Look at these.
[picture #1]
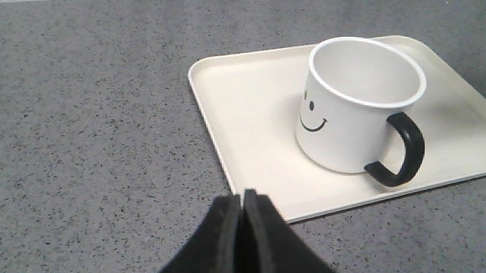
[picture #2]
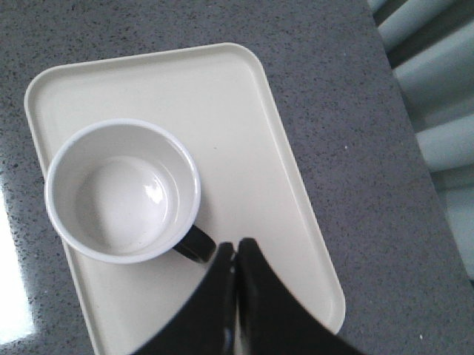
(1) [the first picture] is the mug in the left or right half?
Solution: right
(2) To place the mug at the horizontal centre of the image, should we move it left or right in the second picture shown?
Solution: right
